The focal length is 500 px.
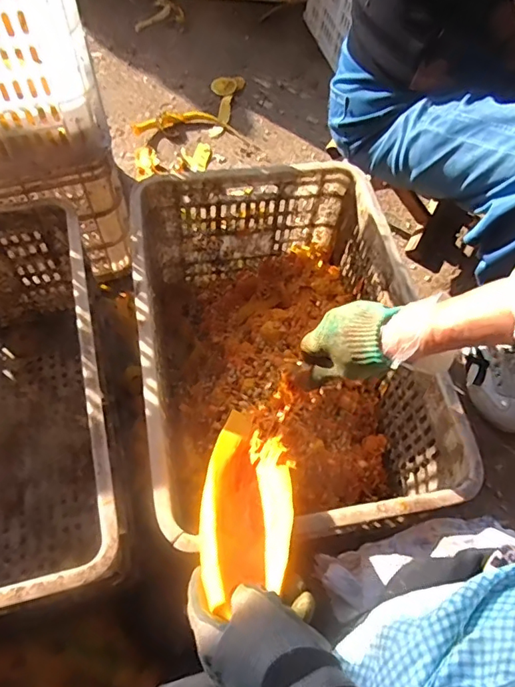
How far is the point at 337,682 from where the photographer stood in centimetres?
32.1

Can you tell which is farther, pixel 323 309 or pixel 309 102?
pixel 309 102

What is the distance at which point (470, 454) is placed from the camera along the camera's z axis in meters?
0.558

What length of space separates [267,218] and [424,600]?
0.619 meters

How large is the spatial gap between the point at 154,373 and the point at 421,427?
349 millimetres

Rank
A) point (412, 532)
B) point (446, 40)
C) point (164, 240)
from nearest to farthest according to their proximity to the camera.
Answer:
point (412, 532) < point (446, 40) < point (164, 240)

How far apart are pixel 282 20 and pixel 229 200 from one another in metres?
0.817

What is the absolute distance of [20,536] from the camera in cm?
73.2

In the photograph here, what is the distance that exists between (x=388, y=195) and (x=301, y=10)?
0.641 m

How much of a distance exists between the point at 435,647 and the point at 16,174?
73.9 centimetres

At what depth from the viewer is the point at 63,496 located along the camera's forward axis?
2.482 feet

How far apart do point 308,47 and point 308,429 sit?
1.064 meters

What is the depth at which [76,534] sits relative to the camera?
73.3 centimetres

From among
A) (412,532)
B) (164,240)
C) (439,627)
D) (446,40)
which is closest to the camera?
(439,627)

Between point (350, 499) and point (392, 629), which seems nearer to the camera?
point (392, 629)

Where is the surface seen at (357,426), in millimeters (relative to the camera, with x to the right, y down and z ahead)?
(156, 129, 781)

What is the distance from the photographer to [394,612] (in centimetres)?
36.5

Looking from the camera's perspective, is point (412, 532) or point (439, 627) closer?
point (439, 627)

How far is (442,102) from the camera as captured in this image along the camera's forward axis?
71.1 centimetres

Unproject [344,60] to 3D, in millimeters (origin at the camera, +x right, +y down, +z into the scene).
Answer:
(134, -436, 774)

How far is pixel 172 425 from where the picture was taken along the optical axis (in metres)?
0.745

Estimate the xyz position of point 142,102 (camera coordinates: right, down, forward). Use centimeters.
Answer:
(-27.5, -57.8, 120.0)

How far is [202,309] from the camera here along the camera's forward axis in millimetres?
917
